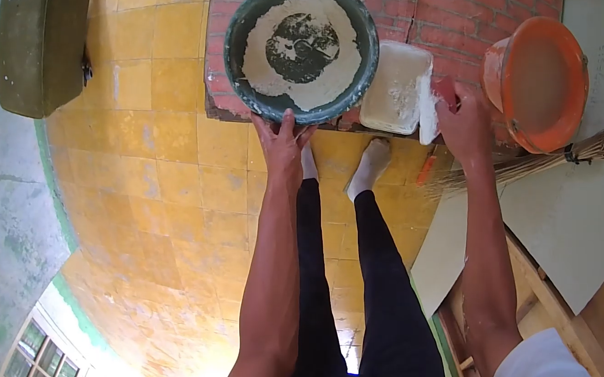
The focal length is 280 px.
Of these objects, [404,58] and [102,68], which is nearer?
[404,58]

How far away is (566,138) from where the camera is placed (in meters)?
0.356

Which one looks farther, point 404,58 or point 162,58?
point 162,58

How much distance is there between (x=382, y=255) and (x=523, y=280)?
411 millimetres

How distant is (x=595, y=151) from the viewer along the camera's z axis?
1.015ft

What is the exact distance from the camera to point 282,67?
0.491m

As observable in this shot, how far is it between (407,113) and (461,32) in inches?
8.50

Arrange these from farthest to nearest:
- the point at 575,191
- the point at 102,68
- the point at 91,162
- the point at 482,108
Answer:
the point at 91,162, the point at 102,68, the point at 575,191, the point at 482,108

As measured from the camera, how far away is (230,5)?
44.3cm

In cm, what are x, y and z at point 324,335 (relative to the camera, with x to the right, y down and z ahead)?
(3.8, 30.4, 52.0)

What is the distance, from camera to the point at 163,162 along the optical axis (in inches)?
40.71

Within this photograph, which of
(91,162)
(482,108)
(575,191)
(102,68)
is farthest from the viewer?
(91,162)

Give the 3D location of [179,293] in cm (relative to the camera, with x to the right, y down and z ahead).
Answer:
(-71.3, 60.4, 142.4)

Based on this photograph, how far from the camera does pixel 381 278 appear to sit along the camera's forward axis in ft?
2.108

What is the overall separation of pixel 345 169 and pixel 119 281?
1533 millimetres

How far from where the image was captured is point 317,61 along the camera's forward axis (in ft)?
1.577

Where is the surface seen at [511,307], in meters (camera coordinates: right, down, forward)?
(0.284, 0.176, 0.283)

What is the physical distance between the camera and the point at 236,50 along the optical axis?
43.6cm

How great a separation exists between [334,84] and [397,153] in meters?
0.580

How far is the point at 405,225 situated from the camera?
1.164 meters

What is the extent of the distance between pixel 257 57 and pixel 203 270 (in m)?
1.147

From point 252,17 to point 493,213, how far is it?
487mm

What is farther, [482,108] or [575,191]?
[575,191]
